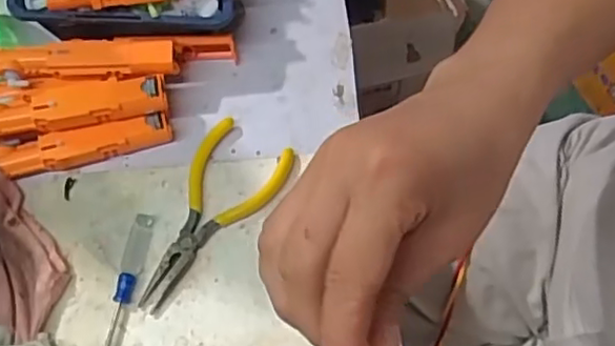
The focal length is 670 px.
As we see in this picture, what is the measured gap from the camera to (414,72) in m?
0.99

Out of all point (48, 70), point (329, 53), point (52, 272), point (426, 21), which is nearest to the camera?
point (52, 272)

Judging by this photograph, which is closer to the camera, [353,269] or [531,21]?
[353,269]

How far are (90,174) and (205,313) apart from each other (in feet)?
0.40

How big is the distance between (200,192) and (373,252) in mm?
210

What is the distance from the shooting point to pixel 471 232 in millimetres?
250

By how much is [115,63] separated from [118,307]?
0.15m

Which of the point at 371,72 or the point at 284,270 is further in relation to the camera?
the point at 371,72

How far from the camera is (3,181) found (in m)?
0.41

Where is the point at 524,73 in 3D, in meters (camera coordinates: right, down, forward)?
(0.089, -0.041, 0.280)

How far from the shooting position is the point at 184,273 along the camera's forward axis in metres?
0.39

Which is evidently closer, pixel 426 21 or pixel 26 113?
pixel 26 113

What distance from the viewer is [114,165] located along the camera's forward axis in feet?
1.39

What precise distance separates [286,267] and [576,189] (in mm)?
322

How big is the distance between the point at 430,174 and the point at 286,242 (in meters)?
0.06

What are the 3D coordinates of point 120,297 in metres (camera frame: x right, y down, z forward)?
(-0.108, 0.072, 0.381)

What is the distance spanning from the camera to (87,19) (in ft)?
1.33

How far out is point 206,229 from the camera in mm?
400

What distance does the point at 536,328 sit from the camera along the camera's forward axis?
0.50 m

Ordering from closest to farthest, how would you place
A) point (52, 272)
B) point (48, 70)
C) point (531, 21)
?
point (531, 21) < point (52, 272) < point (48, 70)

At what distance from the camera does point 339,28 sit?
465mm

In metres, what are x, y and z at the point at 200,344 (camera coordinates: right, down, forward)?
(-0.061, 0.097, 0.375)

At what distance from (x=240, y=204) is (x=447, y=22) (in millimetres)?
608
